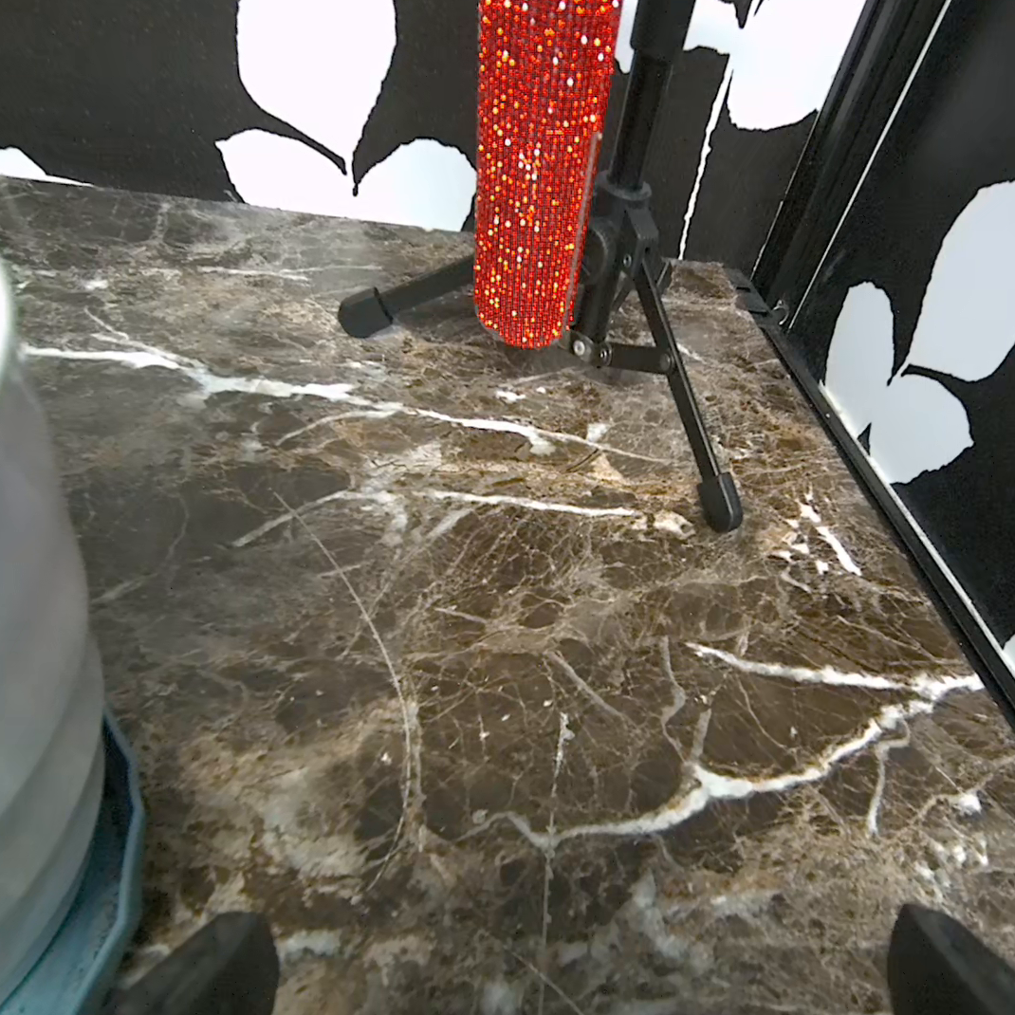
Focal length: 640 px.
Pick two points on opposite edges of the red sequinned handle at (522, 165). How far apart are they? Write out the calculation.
True size ≈ 3.6 cm
Edges: (478, 164), (594, 167)
Apparent size = √((594 - 478)² + (167 - 164)²) = 116 px
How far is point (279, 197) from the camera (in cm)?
37.0
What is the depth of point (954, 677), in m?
0.242
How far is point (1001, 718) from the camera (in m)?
0.235
